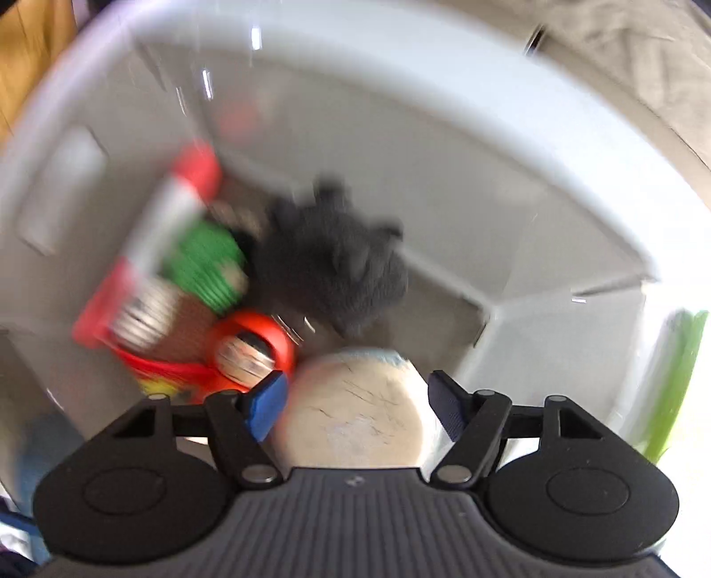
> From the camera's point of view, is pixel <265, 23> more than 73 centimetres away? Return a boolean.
false
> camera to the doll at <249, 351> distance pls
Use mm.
About 219 millimetres.
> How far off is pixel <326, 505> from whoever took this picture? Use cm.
I'd estimate 5.1 centimetres.
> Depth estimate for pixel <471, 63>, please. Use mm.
302 millimetres from the camera.
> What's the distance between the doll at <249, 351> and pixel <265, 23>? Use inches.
About 17.0 inches, straight-line.
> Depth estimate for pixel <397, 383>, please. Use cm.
Close to 22.4 centimetres.
